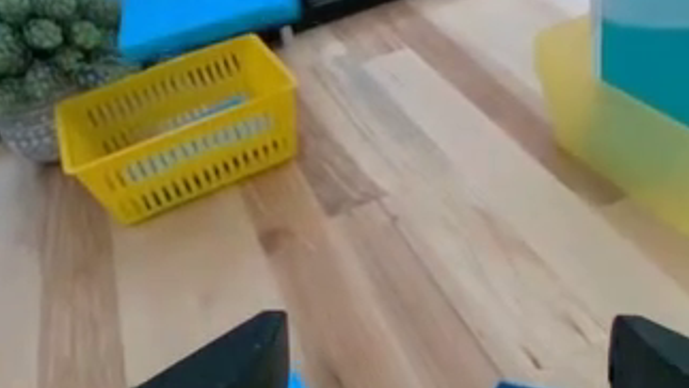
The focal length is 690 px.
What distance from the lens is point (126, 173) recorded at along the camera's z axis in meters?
0.439

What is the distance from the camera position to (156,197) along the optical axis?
0.459m

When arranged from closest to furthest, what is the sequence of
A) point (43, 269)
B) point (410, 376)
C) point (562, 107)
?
point (410, 376) < point (562, 107) < point (43, 269)

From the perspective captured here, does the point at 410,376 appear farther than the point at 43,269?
No

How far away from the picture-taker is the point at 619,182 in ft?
1.268

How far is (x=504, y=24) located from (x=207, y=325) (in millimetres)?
369

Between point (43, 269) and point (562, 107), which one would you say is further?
point (43, 269)

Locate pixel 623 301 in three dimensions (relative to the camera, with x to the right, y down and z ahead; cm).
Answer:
(13.3, 5.1, 32.1)

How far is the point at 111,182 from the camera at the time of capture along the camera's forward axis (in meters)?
0.440

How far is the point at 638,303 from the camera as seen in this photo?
1.044 feet

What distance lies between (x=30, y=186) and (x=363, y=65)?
277 millimetres

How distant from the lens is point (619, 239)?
1.165ft

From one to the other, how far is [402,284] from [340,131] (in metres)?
0.173

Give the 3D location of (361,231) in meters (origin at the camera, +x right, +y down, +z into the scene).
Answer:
(0.011, 0.022, 0.410)

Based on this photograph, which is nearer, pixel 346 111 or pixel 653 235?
pixel 653 235

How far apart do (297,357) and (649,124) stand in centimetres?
20.5

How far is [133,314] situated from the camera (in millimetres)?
396

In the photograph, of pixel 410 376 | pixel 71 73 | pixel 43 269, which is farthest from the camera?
pixel 71 73

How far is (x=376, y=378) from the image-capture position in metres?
0.319

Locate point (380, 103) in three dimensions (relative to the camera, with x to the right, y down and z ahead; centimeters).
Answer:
(2.8, -6.8, 52.6)

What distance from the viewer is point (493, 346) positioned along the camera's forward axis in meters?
0.318

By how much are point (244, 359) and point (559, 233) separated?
0.311m

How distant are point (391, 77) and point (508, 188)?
0.179 metres
